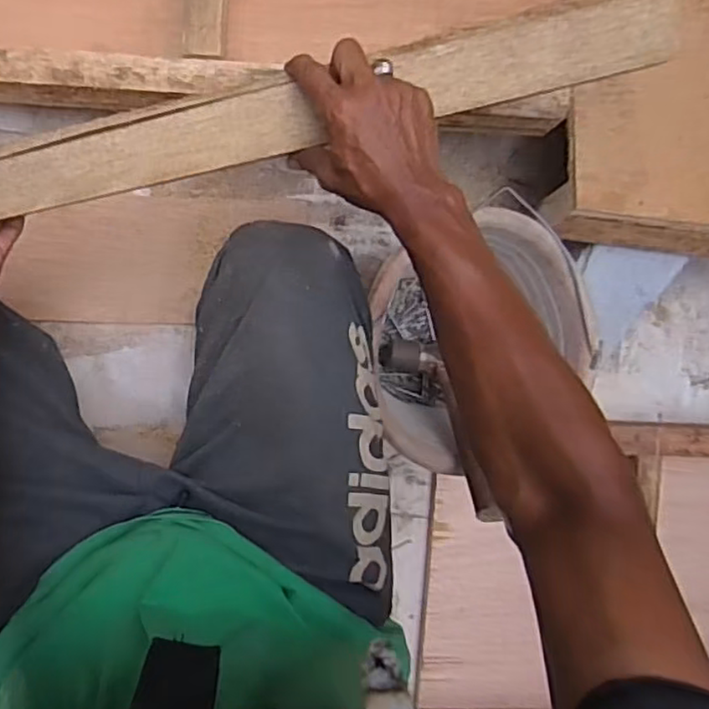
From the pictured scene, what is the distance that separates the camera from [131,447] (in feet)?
2.509

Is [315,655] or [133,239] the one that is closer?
[315,655]

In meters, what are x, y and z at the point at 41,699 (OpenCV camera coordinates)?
(-0.212, 0.231, 0.408)

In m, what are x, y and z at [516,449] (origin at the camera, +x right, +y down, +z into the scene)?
(0.091, 0.059, 0.422)

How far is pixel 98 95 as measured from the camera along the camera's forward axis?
658mm

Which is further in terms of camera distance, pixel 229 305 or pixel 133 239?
pixel 133 239

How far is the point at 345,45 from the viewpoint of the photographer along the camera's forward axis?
490 millimetres

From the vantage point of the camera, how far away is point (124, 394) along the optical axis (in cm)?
76.2

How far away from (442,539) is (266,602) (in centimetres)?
39.1

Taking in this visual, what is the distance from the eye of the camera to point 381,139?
46.8 centimetres

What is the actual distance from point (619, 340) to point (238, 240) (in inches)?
21.48

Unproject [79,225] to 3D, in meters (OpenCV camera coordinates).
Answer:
(-0.333, -0.152, 0.744)

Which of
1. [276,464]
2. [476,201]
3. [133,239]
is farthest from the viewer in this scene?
[476,201]

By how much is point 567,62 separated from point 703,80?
31.5 centimetres

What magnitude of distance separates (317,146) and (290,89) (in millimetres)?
48

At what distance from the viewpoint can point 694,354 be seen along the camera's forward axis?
0.937m

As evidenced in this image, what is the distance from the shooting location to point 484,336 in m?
0.439

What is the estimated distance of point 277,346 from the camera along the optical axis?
1.689 feet

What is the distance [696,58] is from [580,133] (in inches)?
6.36

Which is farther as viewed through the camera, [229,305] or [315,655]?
[229,305]

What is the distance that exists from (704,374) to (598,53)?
1.778ft

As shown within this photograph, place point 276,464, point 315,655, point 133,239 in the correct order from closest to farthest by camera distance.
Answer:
point 315,655, point 276,464, point 133,239

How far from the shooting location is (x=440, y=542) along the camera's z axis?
2.782 feet
